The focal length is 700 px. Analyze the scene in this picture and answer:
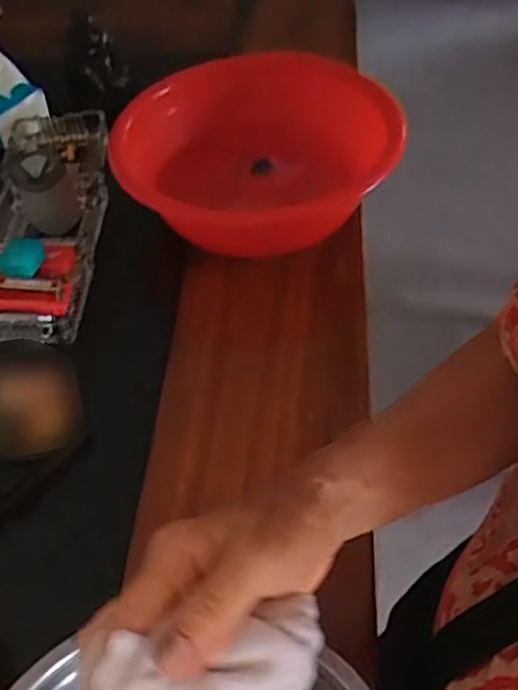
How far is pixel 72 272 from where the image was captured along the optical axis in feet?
2.342

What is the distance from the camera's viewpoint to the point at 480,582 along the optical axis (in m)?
0.418

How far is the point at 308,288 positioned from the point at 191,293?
0.407 feet

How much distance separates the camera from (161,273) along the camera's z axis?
0.764 metres

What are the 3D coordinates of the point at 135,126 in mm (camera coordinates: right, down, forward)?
(-135, -239, 773)

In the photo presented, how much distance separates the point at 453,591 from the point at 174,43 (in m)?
0.878

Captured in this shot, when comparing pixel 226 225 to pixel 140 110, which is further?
pixel 140 110

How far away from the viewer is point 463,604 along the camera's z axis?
1.379ft

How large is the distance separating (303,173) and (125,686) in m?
0.667

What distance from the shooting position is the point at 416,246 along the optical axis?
2.127 metres

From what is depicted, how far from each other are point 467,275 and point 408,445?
6.435ft

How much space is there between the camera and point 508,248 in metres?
2.243

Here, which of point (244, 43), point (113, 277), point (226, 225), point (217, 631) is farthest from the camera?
point (244, 43)

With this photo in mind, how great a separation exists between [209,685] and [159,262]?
56.5 centimetres

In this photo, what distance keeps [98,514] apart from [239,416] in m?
0.145

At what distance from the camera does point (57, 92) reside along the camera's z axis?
3.077ft

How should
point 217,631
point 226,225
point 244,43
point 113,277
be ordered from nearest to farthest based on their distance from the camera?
point 217,631 < point 226,225 < point 113,277 < point 244,43

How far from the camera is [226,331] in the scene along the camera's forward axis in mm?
696

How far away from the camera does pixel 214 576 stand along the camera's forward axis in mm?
267

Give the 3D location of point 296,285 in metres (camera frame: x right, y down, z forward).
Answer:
(0.039, -0.063, 0.749)

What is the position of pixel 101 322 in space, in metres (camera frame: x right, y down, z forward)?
(-0.162, -0.023, 0.722)

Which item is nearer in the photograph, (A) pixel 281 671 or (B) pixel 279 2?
(A) pixel 281 671

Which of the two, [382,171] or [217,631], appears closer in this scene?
[217,631]
